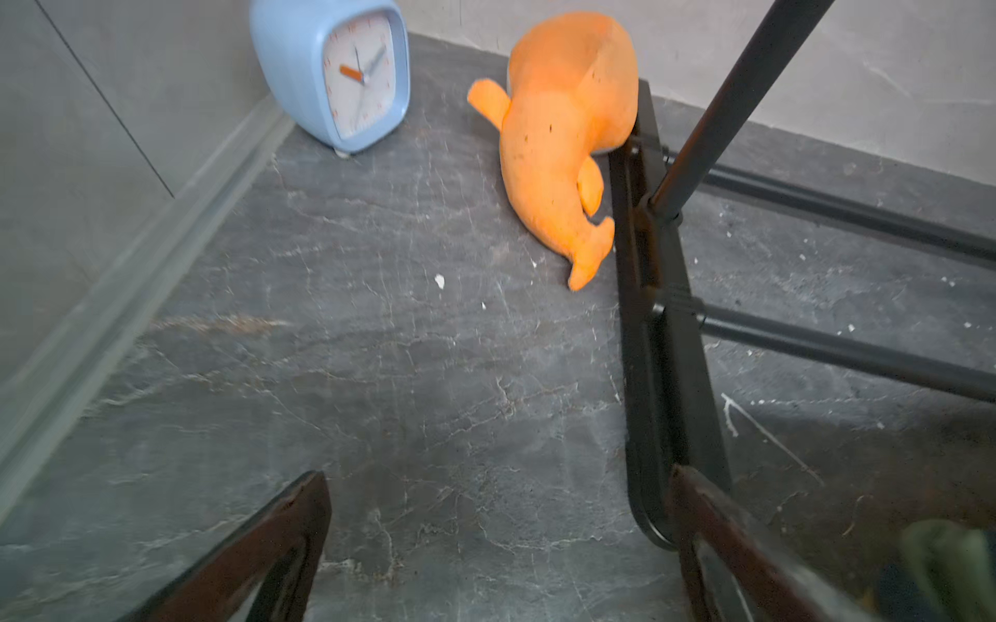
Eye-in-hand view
What lateral correction lines the TCP up with the orange plush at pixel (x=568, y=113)? Tell me briefly.

Something like 5 centimetres right.

What move in the plane normal to the approach direction makes the tool tip face the small clock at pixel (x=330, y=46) head-on? Tell me briefly.

Slide 11 centimetres left and 12 centimetres up.

How far must you still advance to be level with the orange plush? Tell me briefly.

Looks like 22 centimetres.

Please estimate how far the small clock lies ahead of the gripper tips along its pointing axis. Tell me briefly.

That'd be 21 centimetres.

